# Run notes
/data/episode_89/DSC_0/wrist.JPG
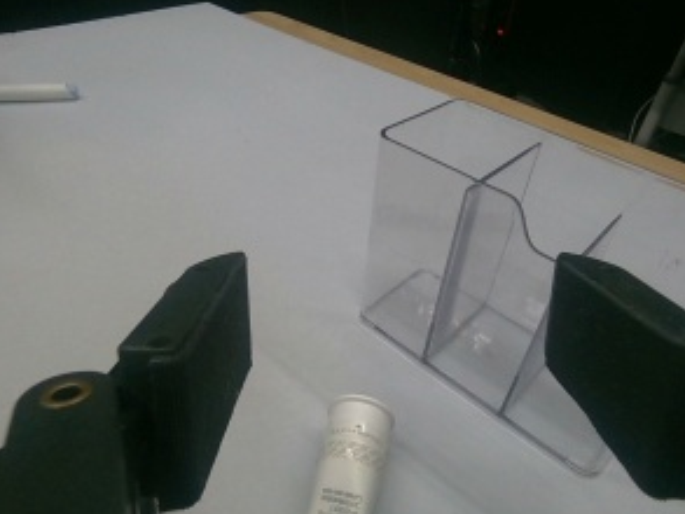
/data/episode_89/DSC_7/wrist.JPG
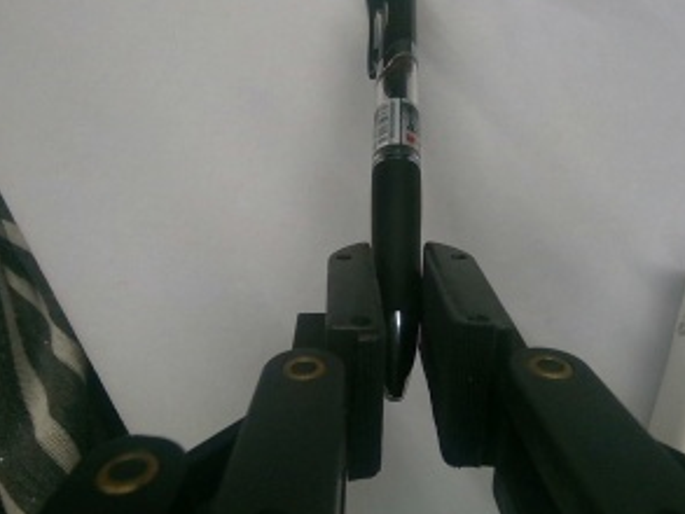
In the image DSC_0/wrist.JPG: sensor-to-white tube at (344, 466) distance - 17.2 centimeters.
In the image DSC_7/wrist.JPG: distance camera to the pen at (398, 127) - 10.2 centimeters.
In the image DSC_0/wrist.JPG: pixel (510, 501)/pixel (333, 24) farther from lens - Pixel (333, 24).
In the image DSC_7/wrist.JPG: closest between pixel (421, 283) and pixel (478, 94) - Pixel (421, 283).
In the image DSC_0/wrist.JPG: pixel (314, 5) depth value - 152.0 centimeters.
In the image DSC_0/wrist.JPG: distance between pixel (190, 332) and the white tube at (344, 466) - 12.2 centimeters.
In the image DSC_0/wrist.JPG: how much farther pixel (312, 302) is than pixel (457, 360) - 4.0 centimeters.
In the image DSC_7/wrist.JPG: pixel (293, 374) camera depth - 6.8 centimeters.
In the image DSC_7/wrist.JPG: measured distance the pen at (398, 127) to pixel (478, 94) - 8.1 centimeters.
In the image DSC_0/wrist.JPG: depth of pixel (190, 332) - 6.9 centimeters.
